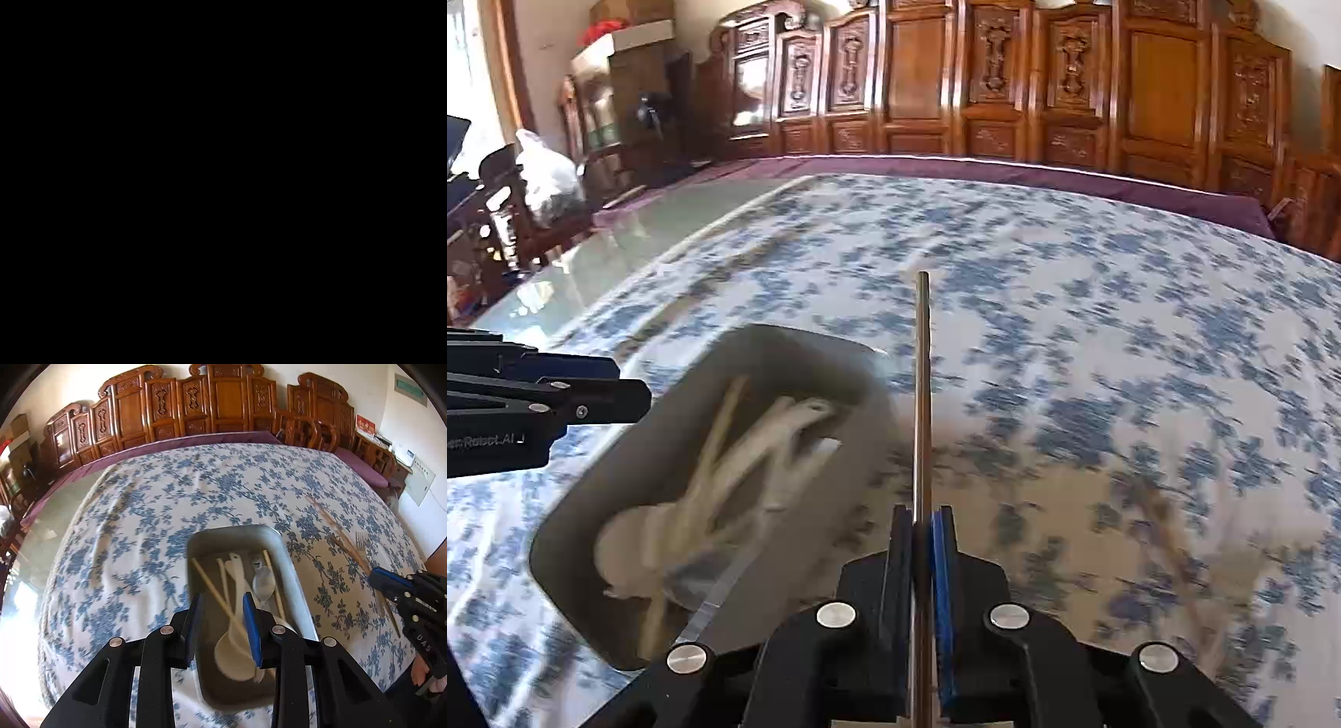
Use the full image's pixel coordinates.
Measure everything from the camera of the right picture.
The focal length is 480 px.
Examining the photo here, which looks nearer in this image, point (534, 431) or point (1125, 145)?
point (534, 431)

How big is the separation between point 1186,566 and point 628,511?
0.292 meters

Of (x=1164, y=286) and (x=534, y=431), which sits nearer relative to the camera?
(x=534, y=431)

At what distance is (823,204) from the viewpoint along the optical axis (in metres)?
0.660

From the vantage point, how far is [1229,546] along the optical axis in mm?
189

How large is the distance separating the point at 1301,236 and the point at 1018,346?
2.649 feet

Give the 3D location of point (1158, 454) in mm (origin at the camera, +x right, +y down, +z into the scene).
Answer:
(155, 51, 247)

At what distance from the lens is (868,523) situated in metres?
0.237

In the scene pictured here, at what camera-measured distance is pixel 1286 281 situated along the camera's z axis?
1.318 feet

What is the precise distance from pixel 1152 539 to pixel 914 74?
143.4 centimetres

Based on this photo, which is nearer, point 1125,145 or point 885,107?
point 1125,145

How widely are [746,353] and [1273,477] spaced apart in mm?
346

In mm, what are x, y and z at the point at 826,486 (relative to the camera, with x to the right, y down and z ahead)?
(-31, 55, 210)

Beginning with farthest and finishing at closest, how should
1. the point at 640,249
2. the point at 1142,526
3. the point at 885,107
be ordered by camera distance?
the point at 885,107 → the point at 640,249 → the point at 1142,526

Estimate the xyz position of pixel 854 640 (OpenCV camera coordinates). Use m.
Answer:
(-0.007, 0.046, 0.071)

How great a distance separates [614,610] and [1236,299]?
53.9 centimetres

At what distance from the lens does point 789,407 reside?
0.970ft

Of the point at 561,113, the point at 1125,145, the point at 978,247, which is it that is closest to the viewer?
the point at 978,247

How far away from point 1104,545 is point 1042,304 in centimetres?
22.8

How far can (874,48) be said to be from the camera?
4.216ft

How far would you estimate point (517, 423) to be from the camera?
0.107 metres

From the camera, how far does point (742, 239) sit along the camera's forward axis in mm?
589

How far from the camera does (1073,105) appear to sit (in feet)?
3.537
